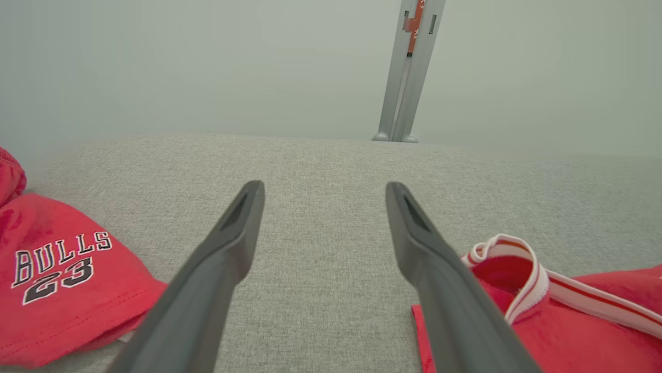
how far between the surface at (479, 141) and the surface at (573, 329)
62.9 cm.
Between the surface at (339, 148) and the surface at (144, 116), how far is it?
54.2 cm.
What's the camera depth reading for the surface at (339, 148)?
38.0 cm.
Need depth of the surface at (625, 60) from the camera.
63.1 cm.
